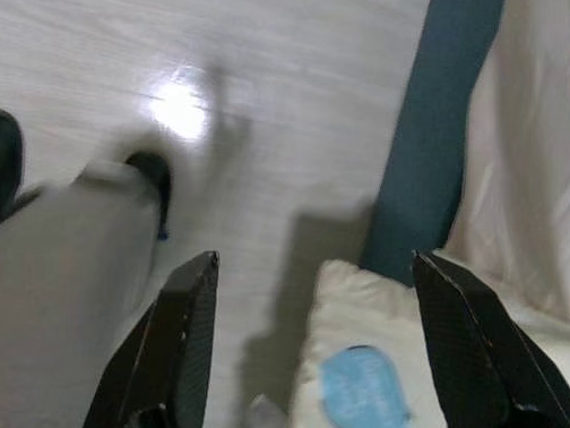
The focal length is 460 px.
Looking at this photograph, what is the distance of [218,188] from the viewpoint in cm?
62.1

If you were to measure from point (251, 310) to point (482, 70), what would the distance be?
1.413 ft

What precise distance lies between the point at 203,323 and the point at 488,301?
0.054 metres

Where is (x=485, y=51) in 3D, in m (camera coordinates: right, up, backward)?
(0.218, 0.177, -0.500)

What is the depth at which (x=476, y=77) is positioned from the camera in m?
0.505

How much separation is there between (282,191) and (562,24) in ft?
1.217

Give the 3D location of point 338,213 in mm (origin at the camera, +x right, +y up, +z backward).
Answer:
(78, 1, -663)

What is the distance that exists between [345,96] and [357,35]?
79 mm

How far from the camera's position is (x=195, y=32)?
56.4cm

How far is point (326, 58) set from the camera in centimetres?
60.0

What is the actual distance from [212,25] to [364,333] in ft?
1.357

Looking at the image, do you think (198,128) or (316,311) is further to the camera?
(198,128)

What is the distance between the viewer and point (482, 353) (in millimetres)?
77

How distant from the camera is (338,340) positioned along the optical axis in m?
0.370

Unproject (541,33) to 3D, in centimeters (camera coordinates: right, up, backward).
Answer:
(21.7, 15.3, -39.1)

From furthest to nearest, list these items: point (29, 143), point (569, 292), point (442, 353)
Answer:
1. point (29, 143)
2. point (569, 292)
3. point (442, 353)

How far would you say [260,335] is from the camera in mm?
684

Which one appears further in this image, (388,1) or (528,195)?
(388,1)

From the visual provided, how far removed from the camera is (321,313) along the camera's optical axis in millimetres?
382

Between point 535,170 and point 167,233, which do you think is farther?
point 167,233

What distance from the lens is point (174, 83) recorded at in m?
0.576

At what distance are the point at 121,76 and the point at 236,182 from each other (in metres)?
0.197

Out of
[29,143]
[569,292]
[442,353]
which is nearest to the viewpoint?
[442,353]
